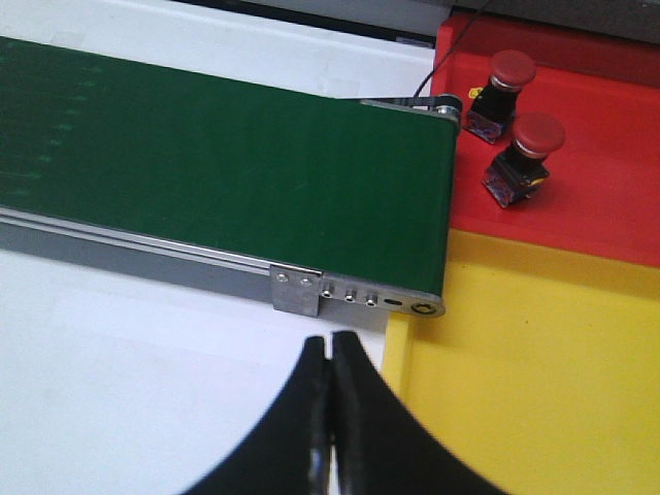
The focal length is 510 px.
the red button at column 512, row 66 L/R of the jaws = right
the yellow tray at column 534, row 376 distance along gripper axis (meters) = 0.207
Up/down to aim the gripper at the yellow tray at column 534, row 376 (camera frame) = down
